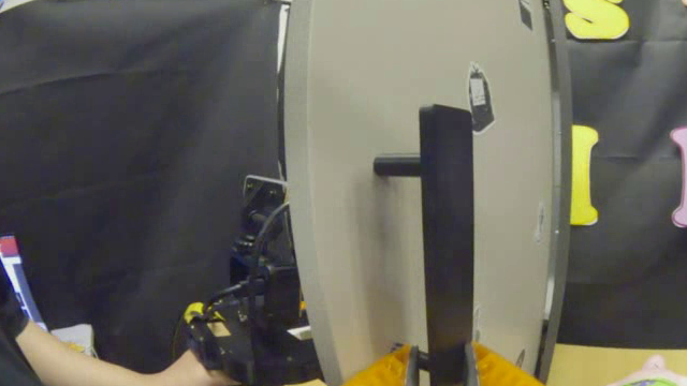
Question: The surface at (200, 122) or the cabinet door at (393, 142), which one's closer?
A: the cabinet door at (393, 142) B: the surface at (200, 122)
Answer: A

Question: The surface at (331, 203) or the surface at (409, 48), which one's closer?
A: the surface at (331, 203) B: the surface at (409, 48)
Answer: A

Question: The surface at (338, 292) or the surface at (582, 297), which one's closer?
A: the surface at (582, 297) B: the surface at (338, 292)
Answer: B

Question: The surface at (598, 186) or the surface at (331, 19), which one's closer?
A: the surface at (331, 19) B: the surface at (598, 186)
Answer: A

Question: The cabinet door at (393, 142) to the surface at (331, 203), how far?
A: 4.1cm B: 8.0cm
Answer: A

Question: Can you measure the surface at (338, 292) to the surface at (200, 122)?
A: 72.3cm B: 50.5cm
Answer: A

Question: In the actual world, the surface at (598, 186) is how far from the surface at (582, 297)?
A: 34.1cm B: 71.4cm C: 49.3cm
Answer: A

